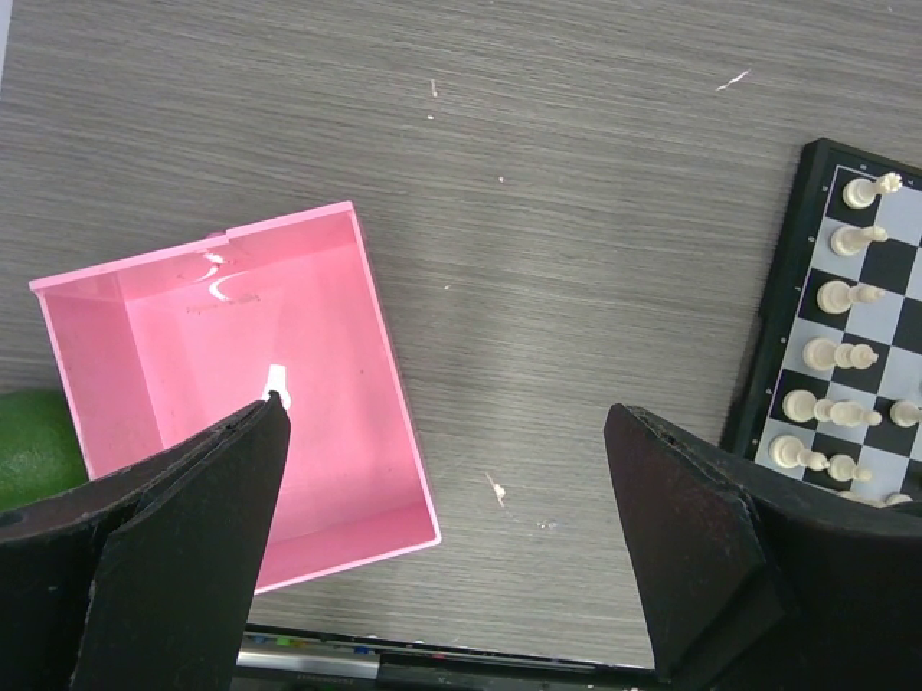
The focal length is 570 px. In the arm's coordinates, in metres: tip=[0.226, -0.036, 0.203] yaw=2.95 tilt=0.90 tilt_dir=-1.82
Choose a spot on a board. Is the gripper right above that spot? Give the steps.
Board: pixel (888, 324)
Going straight down, the gripper lands at: (430, 386)
Offset right in the image ≈ 0.277 m
Offset up in the image ≈ 0.036 m
Image right, in the arm's axes = (cos(yaw), sin(yaw)) = (cos(2.95), sin(2.95)) = (-0.982, 0.190)
Image up, in the arm's axes = (-sin(yaw), cos(yaw)) = (-0.190, -0.982)
Move = offset right × image right + offset up × image up = 0.277 × (-0.982, 0.190) + 0.036 × (-0.190, -0.982) = (-0.279, 0.017) m
Goal = tip + move = (0.226, -0.036) + (-0.279, 0.017) = (-0.053, -0.019) m
Distance to move = √((-0.279)² + 0.017²) = 0.280 m
Lined up (within 0.02 m)? 0.280 ≥ 0.02, so no
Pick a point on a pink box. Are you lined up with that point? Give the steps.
Pink box: pixel (170, 337)
Going straight down, the gripper lands at: (430, 386)
Offset right in the image ≈ -0.151 m
Offset up in the image ≈ 0.029 m
Image right, in the arm's axes = (cos(yaw), sin(yaw)) = (cos(2.95), sin(2.95)) = (-0.982, 0.190)
Image up, in the arm's axes = (-sin(yaw), cos(yaw)) = (-0.190, -0.982)
Move = offset right × image right + offset up × image up = -0.151 × (-0.982, 0.190) + 0.029 × (-0.190, -0.982) = (0.143, -0.057) m
Goal = tip + move = (0.226, -0.036) + (0.143, -0.057) = (0.369, -0.093) m
Distance to move = √(0.143² + (-0.057)²) = 0.154 m
Lined up (within 0.02 m)? 0.154 ≥ 0.02, so no
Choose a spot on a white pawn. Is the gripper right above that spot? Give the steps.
White pawn: pixel (837, 295)
Going straight down, the gripper lands at: (430, 386)
Offset right in the image ≈ 0.239 m
Offset up in the image ≈ 0.054 m
Image right, in the arm's axes = (cos(yaw), sin(yaw)) = (cos(2.95), sin(2.95)) = (-0.982, 0.190)
Image up, in the arm's axes = (-sin(yaw), cos(yaw)) = (-0.190, -0.982)
Move = offset right × image right + offset up × image up = 0.239 × (-0.982, 0.190) + 0.054 × (-0.190, -0.982) = (-0.245, -0.008) m
Goal = tip + move = (0.226, -0.036) + (-0.245, -0.008) = (-0.019, -0.044) m
Distance to move = √((-0.245)² + (-0.008)²) = 0.245 m
Lined up (within 0.02 m)? 0.245 ≥ 0.02, so no
